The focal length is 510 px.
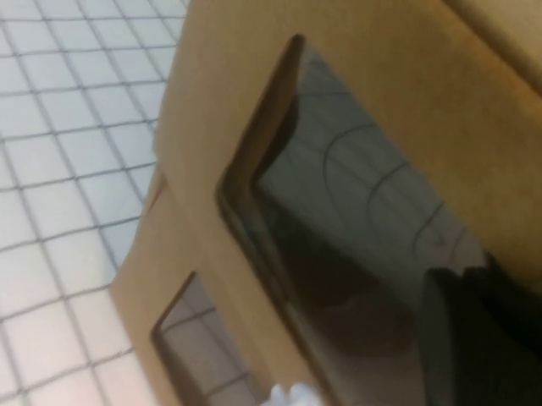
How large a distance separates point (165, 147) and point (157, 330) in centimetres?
11.6

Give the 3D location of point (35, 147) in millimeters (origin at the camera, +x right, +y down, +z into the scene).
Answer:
(-181, -48, 407)

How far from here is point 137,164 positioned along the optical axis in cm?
43.0

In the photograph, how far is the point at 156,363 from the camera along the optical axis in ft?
0.993

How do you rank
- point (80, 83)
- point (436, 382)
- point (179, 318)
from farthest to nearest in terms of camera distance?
point (80, 83), point (179, 318), point (436, 382)

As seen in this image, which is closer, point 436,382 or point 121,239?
point 436,382

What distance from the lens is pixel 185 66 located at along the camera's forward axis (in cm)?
19.4

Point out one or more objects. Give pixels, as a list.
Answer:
- window [356,220]

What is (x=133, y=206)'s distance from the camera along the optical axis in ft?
1.319

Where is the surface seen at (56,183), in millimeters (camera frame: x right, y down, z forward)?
(-159, -20, 394)

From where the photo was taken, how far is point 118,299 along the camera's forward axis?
333mm

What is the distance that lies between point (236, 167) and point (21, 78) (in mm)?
342

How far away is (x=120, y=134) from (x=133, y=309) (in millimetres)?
187

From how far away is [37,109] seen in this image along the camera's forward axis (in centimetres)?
43.1

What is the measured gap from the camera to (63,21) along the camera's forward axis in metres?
0.508

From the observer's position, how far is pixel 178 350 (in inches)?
10.93

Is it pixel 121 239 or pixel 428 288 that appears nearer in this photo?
pixel 428 288

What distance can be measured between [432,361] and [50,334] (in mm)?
279
